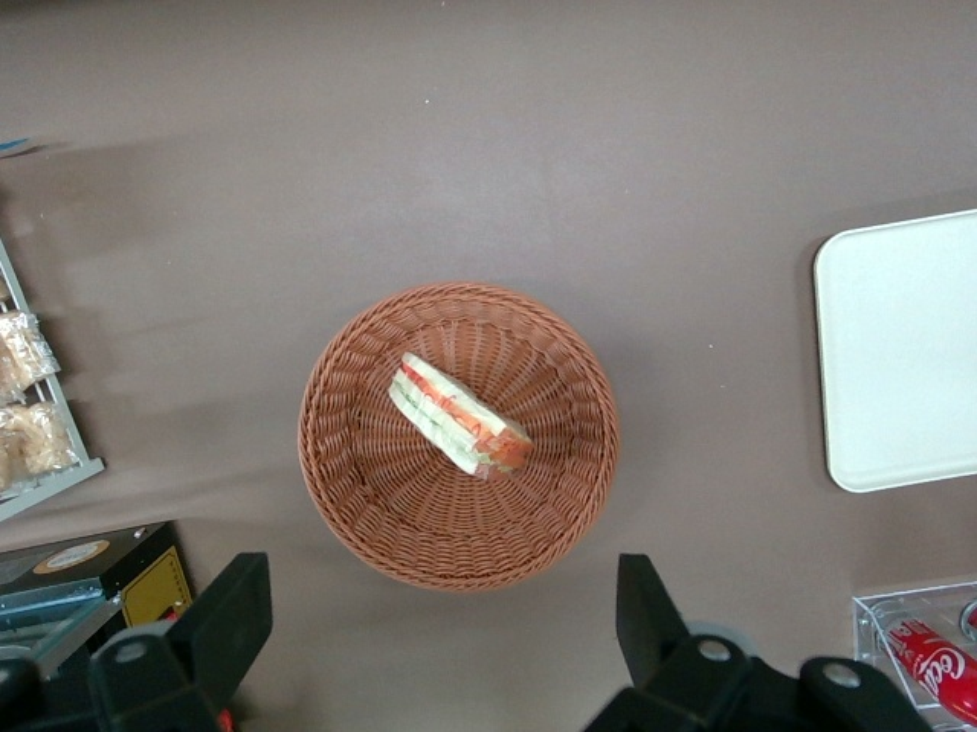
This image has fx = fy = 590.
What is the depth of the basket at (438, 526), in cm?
53.8
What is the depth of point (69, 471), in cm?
57.2
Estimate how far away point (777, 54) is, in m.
0.54
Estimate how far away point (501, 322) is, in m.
0.56
